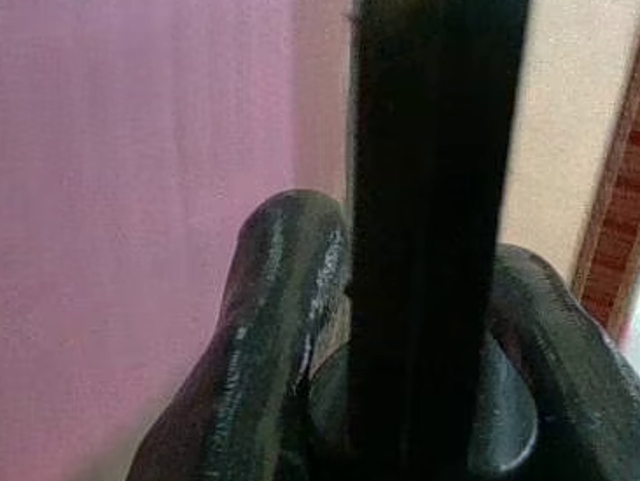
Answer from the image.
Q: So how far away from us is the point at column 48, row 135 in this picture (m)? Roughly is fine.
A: 0.39 m
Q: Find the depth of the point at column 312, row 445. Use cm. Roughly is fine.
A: 6 cm
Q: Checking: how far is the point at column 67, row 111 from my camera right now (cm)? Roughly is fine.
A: 40 cm
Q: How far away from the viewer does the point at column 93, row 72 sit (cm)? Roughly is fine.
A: 41 cm
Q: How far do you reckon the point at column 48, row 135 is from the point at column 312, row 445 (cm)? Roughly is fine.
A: 37 cm
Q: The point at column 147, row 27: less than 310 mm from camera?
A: No
